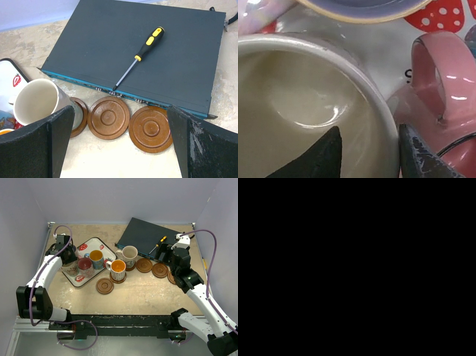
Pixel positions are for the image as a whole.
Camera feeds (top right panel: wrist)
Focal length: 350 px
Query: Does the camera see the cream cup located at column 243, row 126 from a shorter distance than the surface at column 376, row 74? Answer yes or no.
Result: Yes.
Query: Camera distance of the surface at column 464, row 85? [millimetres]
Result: 157 mm.
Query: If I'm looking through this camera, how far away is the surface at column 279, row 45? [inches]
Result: 4.8 in.
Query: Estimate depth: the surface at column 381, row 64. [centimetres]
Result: 26.3 cm.
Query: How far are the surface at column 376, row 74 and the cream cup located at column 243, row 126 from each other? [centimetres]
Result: 11.8 cm.
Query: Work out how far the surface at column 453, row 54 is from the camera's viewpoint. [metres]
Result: 0.160 m.
